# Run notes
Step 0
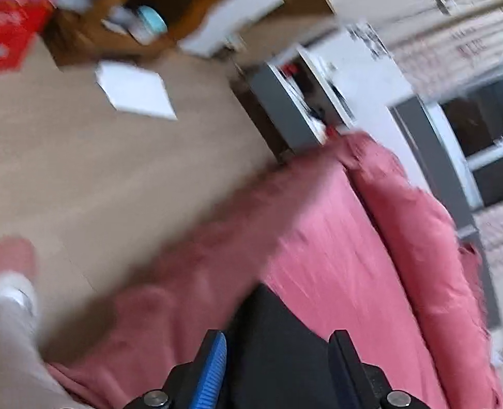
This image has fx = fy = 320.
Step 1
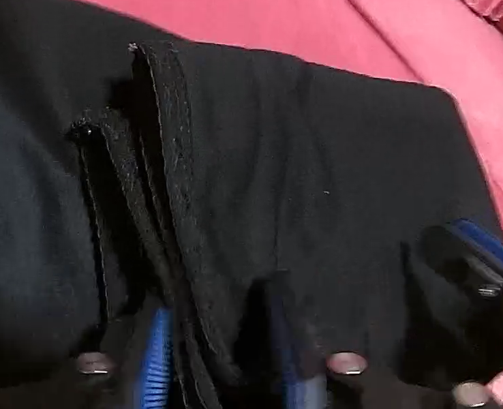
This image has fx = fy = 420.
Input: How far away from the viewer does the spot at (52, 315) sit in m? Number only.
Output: 0.088
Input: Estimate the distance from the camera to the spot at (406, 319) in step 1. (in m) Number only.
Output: 0.159
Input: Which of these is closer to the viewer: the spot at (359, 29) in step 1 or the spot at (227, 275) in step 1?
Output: spot at (227, 275) in step 1
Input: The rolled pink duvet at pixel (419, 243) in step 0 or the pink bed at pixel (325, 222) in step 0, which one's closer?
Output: pink bed
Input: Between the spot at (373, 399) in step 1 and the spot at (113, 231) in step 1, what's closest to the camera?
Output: spot at (373, 399) in step 1
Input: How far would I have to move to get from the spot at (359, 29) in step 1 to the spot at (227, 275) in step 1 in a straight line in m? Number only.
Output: 0.235
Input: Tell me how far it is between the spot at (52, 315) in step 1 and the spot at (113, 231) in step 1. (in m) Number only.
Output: 0.027
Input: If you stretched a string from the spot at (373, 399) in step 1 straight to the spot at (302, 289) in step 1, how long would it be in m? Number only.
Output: 0.068
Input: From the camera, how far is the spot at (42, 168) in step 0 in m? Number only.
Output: 0.633
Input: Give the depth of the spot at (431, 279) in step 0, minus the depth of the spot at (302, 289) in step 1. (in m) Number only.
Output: 0.626
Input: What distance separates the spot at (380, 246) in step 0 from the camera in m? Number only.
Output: 0.777
